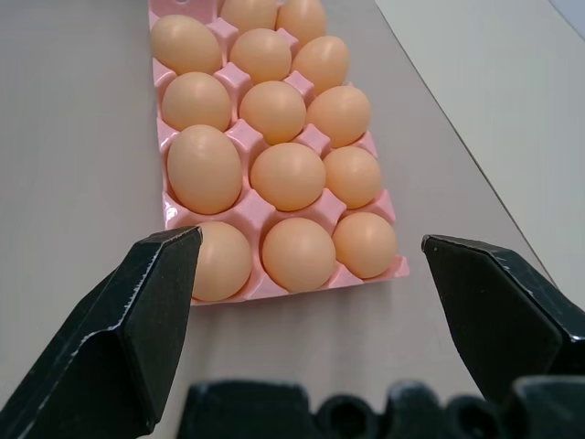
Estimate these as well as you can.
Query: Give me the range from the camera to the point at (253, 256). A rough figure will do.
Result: I'd estimate 19cm.
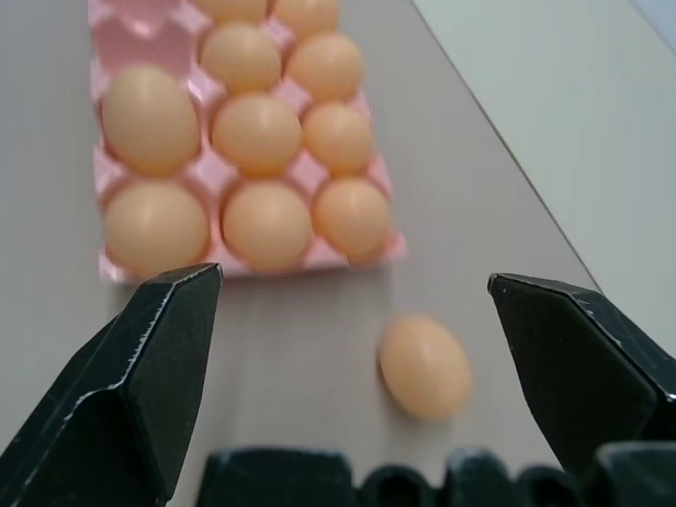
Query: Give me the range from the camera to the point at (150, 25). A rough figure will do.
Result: I'd estimate 22cm.
